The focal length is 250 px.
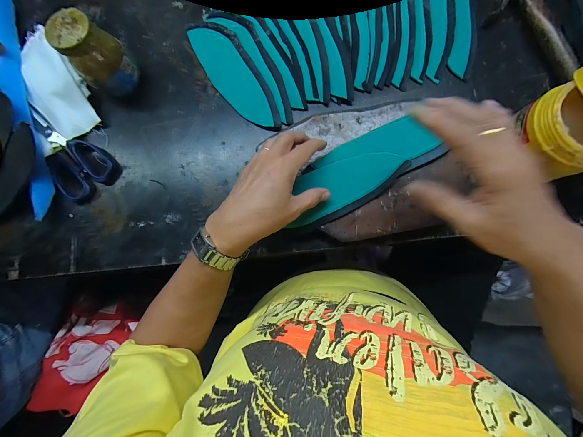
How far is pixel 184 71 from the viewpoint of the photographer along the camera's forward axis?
37.6 cm

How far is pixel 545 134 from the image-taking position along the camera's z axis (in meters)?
0.26

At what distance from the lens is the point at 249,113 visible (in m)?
0.36

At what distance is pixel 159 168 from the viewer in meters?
0.36

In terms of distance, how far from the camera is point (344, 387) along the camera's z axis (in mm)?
174

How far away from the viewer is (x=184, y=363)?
0.26 meters

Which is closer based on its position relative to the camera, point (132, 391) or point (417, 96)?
point (132, 391)

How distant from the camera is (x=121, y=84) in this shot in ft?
1.13

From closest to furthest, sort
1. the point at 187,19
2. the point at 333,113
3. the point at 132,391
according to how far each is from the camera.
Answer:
1. the point at 132,391
2. the point at 333,113
3. the point at 187,19

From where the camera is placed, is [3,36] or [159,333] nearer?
[159,333]

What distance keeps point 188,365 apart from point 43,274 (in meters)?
0.28

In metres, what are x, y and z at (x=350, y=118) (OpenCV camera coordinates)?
(0.081, -0.136, 0.335)

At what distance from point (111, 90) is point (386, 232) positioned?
0.42 meters

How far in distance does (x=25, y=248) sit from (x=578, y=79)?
0.71 meters

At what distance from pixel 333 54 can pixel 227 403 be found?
1.354 feet

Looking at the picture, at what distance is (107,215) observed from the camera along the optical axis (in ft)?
1.16

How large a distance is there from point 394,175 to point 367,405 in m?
0.25

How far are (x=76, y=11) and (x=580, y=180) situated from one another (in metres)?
0.66

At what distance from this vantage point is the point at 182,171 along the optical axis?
1.175 ft

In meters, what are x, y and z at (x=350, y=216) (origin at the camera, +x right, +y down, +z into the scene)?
(0.076, -0.002, 0.319)

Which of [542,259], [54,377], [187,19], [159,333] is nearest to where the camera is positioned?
[542,259]

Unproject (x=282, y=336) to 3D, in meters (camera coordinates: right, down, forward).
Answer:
(-0.008, 0.103, 0.215)
